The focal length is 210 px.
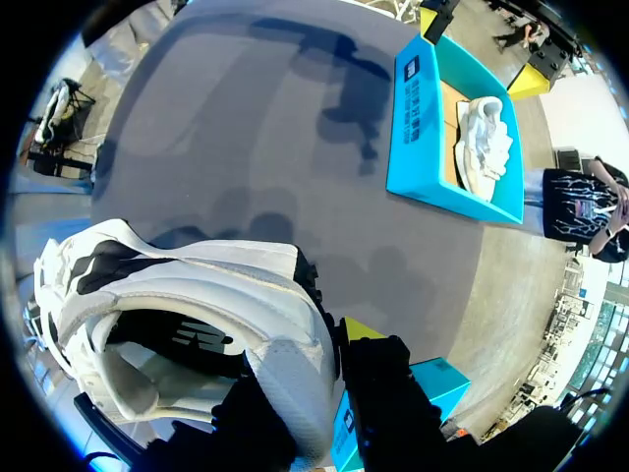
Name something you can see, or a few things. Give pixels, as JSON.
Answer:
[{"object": "heel collar", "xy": [284, 344]}]

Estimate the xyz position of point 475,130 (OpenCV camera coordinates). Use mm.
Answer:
(333, -252, 329)

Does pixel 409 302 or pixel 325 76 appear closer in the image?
pixel 325 76

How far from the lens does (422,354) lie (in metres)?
0.452

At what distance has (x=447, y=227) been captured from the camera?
414 millimetres

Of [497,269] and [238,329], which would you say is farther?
[497,269]

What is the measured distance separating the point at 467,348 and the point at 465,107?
2.346 meters

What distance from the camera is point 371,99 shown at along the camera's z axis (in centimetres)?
33.7

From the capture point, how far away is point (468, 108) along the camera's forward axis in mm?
347

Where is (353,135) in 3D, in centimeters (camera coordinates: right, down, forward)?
(4.6, -19.3, 33.8)

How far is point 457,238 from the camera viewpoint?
1.399ft

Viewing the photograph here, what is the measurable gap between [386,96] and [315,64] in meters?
0.161

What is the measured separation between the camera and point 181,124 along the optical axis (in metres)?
0.260

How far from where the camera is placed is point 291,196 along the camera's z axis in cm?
32.8

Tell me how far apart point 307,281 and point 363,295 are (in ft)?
0.912

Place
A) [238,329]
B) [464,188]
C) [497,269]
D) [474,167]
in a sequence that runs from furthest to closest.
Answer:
[497,269], [464,188], [474,167], [238,329]

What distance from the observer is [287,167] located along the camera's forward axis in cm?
32.1

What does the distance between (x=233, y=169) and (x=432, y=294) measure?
1.587 ft
